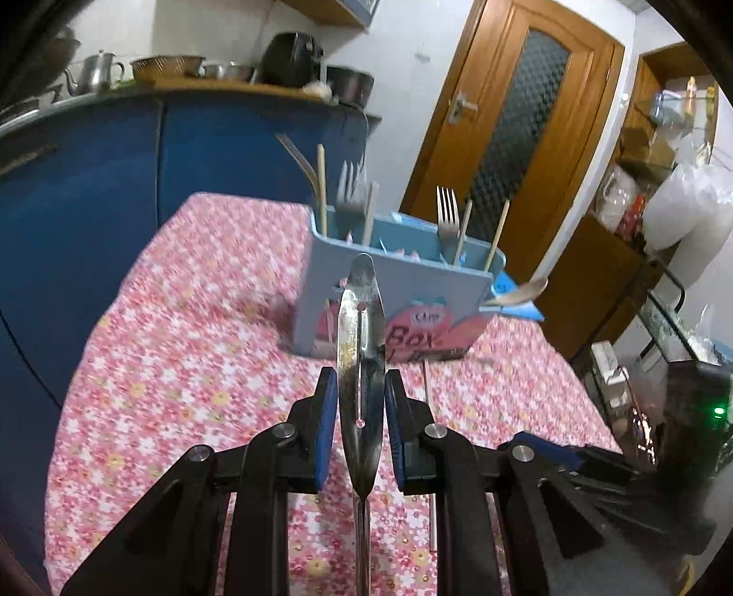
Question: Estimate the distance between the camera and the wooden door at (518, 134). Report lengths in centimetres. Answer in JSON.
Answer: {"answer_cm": 111.1}

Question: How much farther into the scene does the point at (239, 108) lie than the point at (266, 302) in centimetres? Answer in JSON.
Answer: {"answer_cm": 23.1}

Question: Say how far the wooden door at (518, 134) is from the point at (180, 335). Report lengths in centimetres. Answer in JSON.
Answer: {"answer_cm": 154.9}

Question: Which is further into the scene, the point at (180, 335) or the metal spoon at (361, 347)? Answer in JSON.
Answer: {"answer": "point at (180, 335)"}

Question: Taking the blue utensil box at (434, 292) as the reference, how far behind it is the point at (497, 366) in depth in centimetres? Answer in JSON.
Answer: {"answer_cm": 7.8}

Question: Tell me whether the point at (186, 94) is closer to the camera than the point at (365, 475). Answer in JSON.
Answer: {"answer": false}

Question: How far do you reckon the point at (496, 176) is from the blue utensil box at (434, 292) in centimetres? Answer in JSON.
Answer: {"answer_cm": 136.2}

